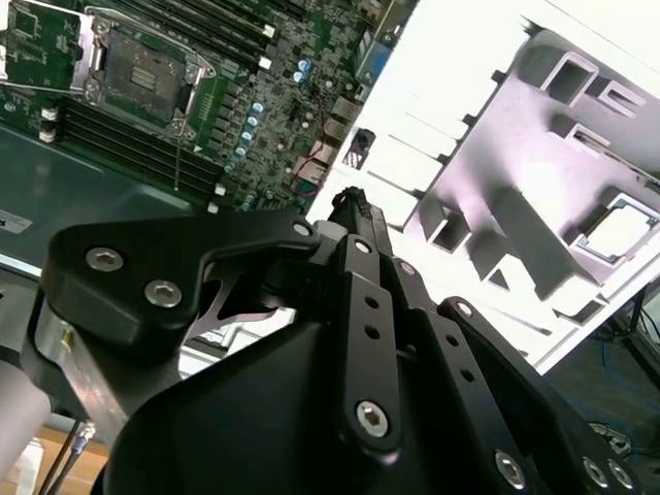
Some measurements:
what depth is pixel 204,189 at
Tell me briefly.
Depth: 37.1 cm.
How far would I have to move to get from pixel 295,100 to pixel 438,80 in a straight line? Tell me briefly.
Estimated: 11.9 cm.
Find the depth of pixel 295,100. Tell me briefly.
32.8 cm.
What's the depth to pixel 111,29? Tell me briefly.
I'd say 30.4 cm.
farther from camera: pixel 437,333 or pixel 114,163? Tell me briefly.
Pixel 114,163.
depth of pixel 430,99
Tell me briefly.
Depth: 34.3 cm.
